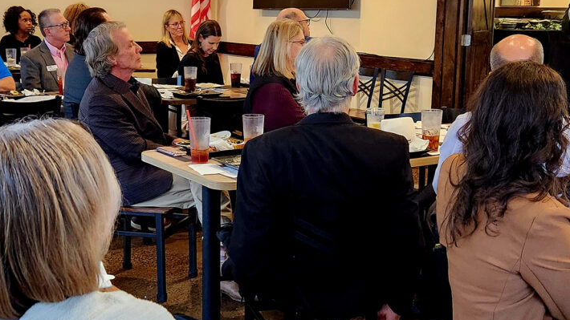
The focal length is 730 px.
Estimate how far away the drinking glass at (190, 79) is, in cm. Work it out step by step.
Opposite edges: (190, 66), (189, 92)
Actual span ~ 19.0 cm
Apparent span = sqrt((190 - 189)**2 + (92 - 66)**2) = 26 px
Distance = focal length * actual span / apparent span = 730 * 19.0 / 26 = 533.5 cm
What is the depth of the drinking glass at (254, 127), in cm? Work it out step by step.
Opposite edges: (247, 113), (247, 141)
Actual span ~ 11.1 cm
Apparent span = 141 - 113 = 28 px
Distance = focal length * actual span / apparent span = 730 * 11.1 / 28 = 289.4 cm
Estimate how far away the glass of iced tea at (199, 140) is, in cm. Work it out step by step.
Opposite edges: (199, 116), (199, 163)
Actual span ~ 18.6 cm
Apparent span = 163 - 116 = 47 px
Distance = focal length * actual span / apparent span = 730 * 18.6 / 47 = 288.9 cm
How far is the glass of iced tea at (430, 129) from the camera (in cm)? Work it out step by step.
Opposite edges: (431, 108), (431, 151)
Actual span ~ 18.7 cm
Apparent span = 151 - 108 = 43 px
Distance = focal length * actual span / apparent span = 730 * 18.7 / 43 = 317.5 cm
